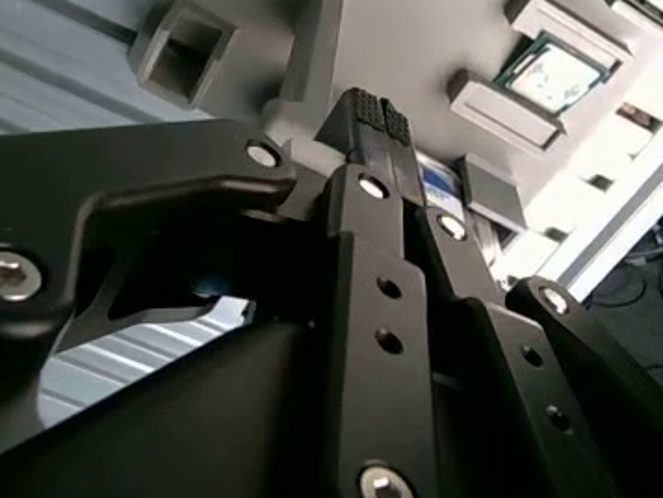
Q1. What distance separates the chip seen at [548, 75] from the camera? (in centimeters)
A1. 33.4cm

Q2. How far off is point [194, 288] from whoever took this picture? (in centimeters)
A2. 11.1cm

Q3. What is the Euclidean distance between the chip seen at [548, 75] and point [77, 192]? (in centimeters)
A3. 28.9cm

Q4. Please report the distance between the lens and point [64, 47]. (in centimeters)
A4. 35.4cm

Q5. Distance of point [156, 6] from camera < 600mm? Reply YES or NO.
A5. YES

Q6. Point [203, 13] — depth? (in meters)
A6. 0.329m

